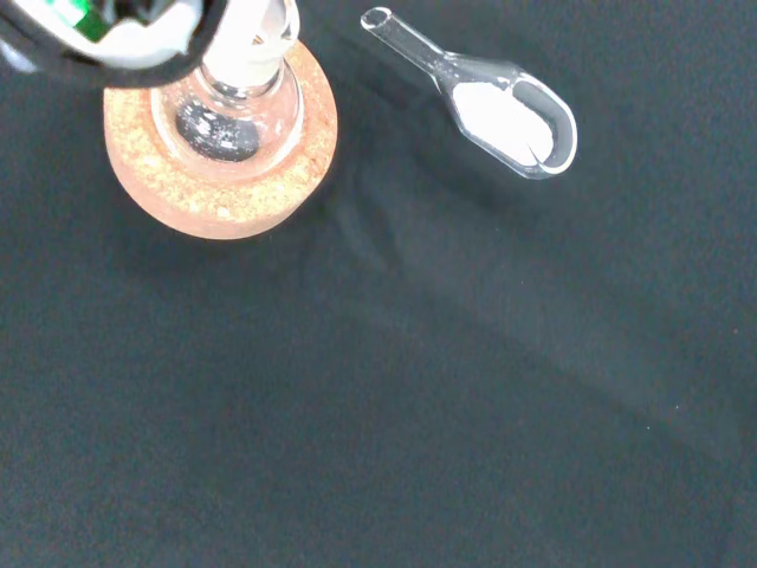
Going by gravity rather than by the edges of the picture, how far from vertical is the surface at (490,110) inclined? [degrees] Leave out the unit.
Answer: 67
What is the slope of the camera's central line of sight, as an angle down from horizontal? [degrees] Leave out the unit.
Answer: 67
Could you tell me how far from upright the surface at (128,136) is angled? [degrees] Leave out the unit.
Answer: 78
